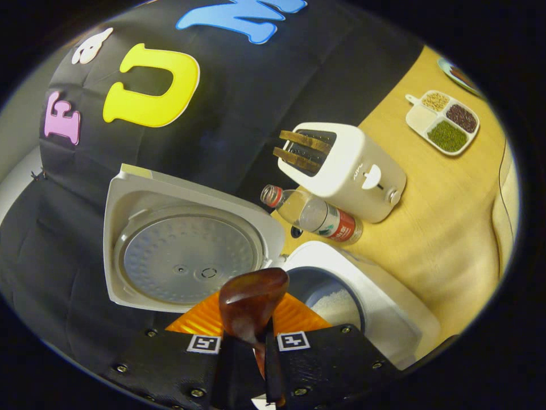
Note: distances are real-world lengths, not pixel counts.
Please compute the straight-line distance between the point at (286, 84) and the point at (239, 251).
Best guess: 18.7 inches.
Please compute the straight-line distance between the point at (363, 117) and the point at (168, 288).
Best guess: 26.1 inches.
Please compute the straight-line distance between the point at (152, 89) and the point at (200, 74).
Best guess: 5.8 inches.
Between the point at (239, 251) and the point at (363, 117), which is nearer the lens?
I'd say the point at (239, 251).
